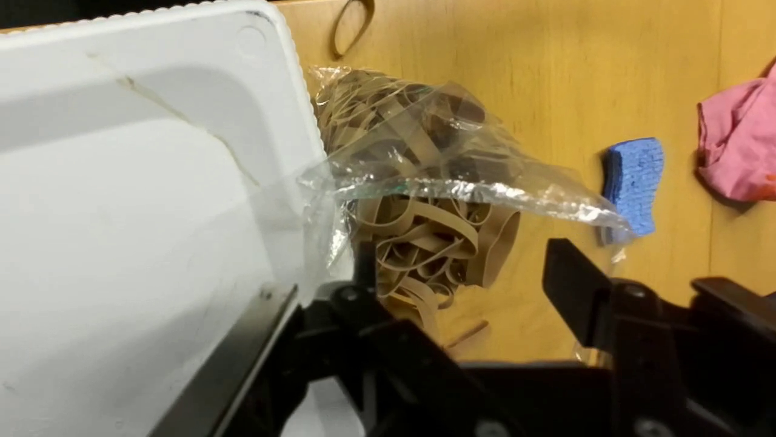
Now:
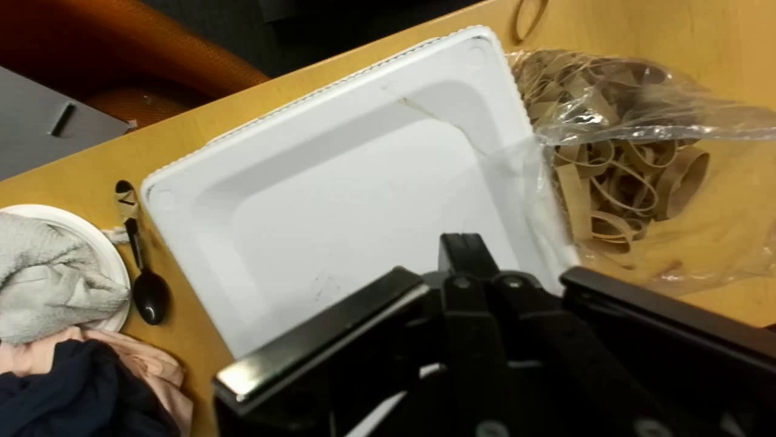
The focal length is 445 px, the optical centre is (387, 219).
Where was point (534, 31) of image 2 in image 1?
[355, 47]
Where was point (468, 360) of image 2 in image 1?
on the gripper
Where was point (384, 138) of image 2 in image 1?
[91, 137]
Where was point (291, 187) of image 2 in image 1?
out of view
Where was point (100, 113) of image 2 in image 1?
out of view
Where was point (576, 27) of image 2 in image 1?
[402, 54]
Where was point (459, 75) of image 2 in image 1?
[223, 62]
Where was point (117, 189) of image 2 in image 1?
out of view
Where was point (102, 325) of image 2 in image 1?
out of view
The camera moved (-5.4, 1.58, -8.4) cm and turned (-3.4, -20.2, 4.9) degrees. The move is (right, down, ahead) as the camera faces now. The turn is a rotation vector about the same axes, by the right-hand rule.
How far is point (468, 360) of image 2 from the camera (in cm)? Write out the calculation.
Match in image 1: it moves with the camera, so can't triangulate
Estimated depth: about 8.5 cm
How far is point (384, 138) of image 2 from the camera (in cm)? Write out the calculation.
Match in image 1: (91, 137)
Lens distortion: small
Without the rotation = (91, 137) rotated by (3.4, 20.2, -4.9) degrees = (273, 139)
Shift in x = 273 - 384 = -111 px
Pixels from centre = 273 - 387 = -114 px
Depth = (focal length * move right - pixels from centre * move ahead) / shift = (445 * (-5.4) - (-114) * (-8.4)) / (-111) = (-2403 - 957.6) / (-111) = -3360.6 / (-111) = 30.3 cm
